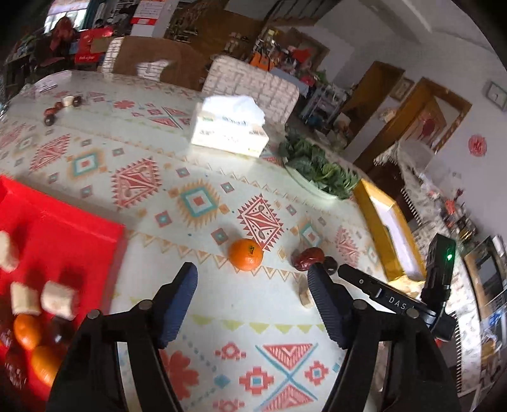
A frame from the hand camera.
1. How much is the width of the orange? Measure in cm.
3.8 cm
